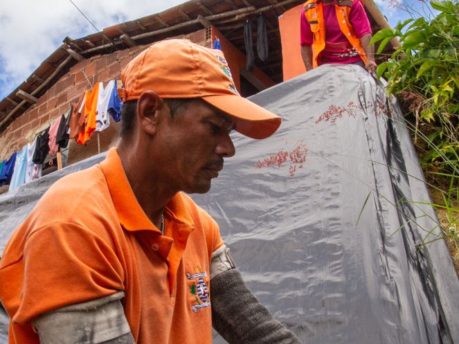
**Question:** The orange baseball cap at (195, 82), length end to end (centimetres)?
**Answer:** ~26.9 centimetres

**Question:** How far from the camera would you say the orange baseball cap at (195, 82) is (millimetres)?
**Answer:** ~1058 millimetres

